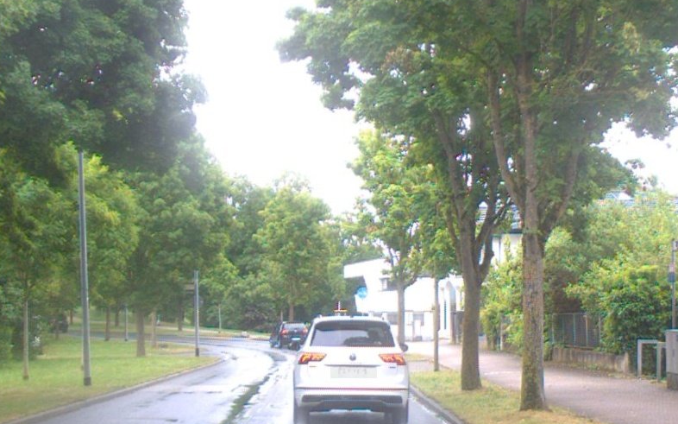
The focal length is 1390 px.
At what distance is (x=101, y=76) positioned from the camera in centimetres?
2618

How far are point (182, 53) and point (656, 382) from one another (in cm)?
1187

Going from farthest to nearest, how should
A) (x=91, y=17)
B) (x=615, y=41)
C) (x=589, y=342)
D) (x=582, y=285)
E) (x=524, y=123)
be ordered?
(x=589, y=342) > (x=582, y=285) > (x=91, y=17) > (x=524, y=123) > (x=615, y=41)

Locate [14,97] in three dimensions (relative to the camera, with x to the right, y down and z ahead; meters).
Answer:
(-5.64, -1.89, 24.52)

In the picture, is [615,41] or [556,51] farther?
[556,51]

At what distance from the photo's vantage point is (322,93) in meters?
31.2

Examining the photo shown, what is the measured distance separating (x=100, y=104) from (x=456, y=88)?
7296mm

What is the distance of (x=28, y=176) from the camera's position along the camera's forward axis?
32.1m

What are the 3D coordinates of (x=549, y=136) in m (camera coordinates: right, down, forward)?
(3.01, -1.04, 20.07)

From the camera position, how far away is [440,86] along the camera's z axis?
2642 centimetres

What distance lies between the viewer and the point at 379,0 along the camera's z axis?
768 inches

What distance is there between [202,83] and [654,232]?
1522 cm

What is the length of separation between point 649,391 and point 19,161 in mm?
14905

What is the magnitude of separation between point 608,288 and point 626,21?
17.5m

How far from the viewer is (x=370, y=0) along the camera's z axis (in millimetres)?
19529

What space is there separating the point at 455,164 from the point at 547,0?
9487 millimetres

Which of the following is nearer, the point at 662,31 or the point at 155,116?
the point at 662,31

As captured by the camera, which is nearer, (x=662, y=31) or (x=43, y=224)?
(x=662, y=31)

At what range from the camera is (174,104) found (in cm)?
2695

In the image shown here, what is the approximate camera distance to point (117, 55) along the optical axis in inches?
1028

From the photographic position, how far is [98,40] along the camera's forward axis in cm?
2545

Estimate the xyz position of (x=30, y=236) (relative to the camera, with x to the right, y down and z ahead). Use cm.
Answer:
(-790, 60, 3596)

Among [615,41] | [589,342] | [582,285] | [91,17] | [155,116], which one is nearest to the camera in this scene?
[615,41]
